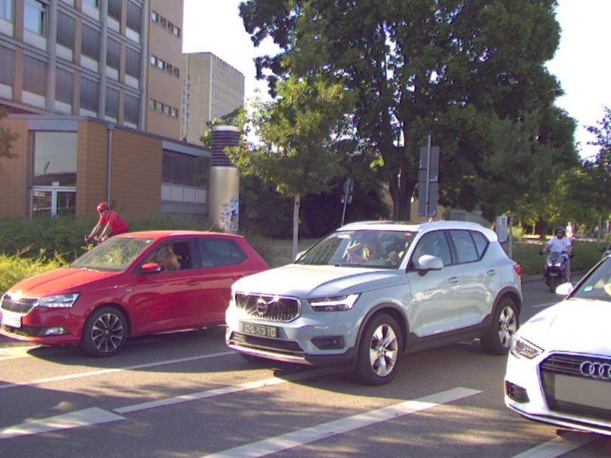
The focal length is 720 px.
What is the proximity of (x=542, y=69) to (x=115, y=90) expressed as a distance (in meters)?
31.9

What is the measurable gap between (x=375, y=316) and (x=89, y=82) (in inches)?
1843

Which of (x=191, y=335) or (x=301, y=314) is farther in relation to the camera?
(x=191, y=335)

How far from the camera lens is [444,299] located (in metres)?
8.08

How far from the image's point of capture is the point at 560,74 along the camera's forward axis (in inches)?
1354

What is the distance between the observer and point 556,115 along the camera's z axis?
36689mm

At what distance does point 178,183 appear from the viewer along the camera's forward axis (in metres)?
34.8

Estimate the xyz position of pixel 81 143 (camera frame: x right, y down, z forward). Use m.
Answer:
(-8.50, -3.14, 26.44)

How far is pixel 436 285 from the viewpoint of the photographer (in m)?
7.97

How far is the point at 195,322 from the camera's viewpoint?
368 inches

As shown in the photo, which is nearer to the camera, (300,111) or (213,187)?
(300,111)

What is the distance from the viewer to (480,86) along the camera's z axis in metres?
33.9

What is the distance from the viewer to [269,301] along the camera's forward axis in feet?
23.5

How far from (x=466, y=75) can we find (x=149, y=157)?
14292 millimetres

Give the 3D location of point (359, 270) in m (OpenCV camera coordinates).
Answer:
(0.54, 0.41, 7.40)

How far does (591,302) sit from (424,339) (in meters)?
2.27

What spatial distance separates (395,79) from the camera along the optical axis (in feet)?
109

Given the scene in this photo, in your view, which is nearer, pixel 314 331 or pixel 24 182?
pixel 314 331

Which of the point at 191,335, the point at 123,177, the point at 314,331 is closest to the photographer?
the point at 314,331

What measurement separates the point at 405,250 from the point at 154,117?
180ft

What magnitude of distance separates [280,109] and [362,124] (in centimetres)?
1992

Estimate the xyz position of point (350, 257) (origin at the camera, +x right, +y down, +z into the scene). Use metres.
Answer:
(0.48, 0.31, 8.01)

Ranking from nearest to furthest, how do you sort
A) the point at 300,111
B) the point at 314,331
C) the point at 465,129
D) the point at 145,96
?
the point at 314,331 < the point at 300,111 < the point at 465,129 < the point at 145,96
